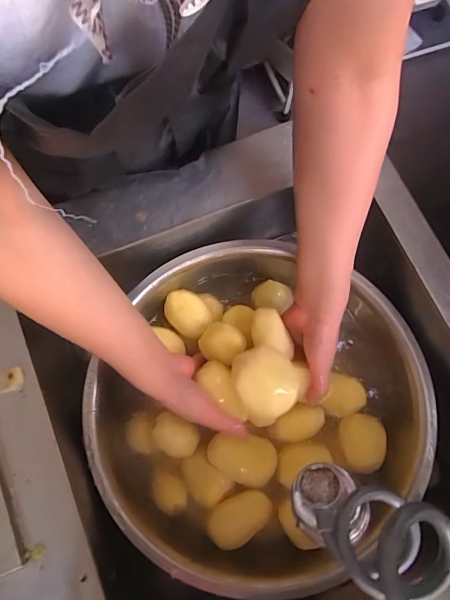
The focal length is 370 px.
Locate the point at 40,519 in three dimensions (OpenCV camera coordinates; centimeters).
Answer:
(-17.0, 20.3, 31.6)

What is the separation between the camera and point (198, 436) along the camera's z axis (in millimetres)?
446

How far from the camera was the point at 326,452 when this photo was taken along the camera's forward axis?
1.455 feet

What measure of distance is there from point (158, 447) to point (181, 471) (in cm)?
4.1

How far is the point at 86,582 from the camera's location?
30.2 centimetres

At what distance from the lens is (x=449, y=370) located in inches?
16.01

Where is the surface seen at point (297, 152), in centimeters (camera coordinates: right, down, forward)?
(6.7, -13.4, 36.3)

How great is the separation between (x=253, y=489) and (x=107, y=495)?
0.549 ft

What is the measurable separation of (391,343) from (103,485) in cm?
37.5

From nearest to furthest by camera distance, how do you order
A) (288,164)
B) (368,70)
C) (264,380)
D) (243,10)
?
(243,10) → (368,70) → (264,380) → (288,164)

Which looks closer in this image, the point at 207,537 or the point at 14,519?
the point at 14,519

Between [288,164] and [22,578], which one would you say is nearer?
[22,578]

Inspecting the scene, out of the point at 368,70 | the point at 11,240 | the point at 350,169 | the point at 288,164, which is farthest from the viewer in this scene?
the point at 288,164

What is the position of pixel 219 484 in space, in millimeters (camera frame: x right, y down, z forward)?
(-6, 221, 420)

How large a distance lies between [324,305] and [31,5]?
32.7 cm

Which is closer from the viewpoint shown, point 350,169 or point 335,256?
point 350,169

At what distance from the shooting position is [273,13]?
0.615 ft

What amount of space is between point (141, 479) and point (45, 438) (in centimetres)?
13.2

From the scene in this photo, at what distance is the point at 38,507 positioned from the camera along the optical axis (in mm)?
319

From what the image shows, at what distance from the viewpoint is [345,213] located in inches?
14.21

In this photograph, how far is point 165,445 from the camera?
442 millimetres

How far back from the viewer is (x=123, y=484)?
397 mm

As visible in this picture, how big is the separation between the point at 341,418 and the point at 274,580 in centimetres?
19.8
